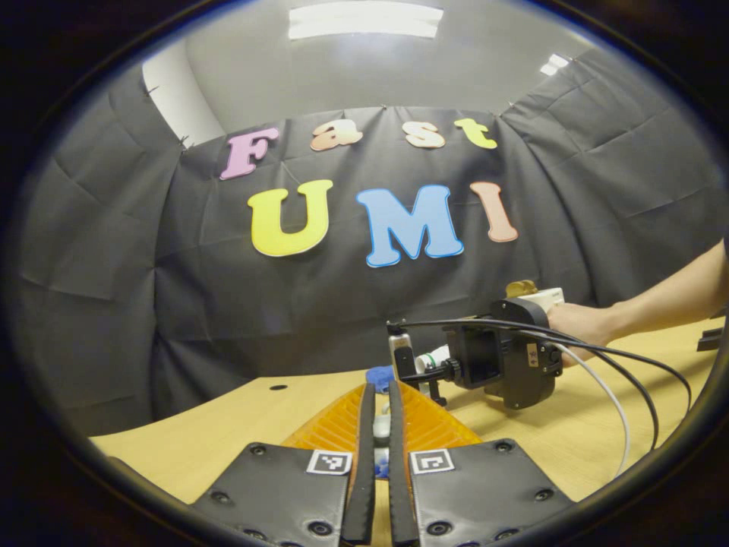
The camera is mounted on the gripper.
Now determine: the spot at [213, 372] or the spot at [526, 421], which is farther from the camera?

Of the spot at [213, 372] and the spot at [526, 421], the one farther from the camera is the spot at [213, 372].

Now determine: the spot at [266, 132] or the spot at [258, 337], which is farther from the camera?

Of the spot at [266, 132] and the spot at [258, 337], the one farther from the camera is the spot at [266, 132].

Range to the spot at [241, 204]? No need to be exact.

The distance from the camera to the spot at [241, 204] is 87 cm.

The spot at [181, 358] is how far from the camera? No need to be exact.

The distance between the lens and the spot at [181, 358] is 70 cm.

From the camera, how far is the spot at [247, 373]? No need to be exact.

Along the camera's viewing axis, the spot at [247, 373] is 79 cm out.

